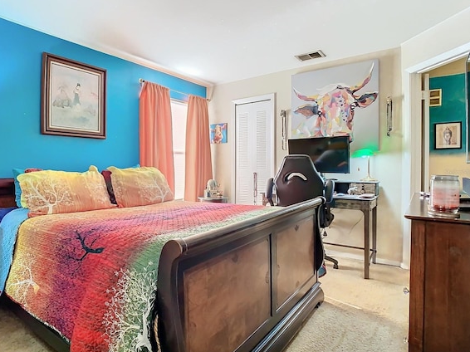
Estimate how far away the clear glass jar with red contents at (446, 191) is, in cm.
137.5
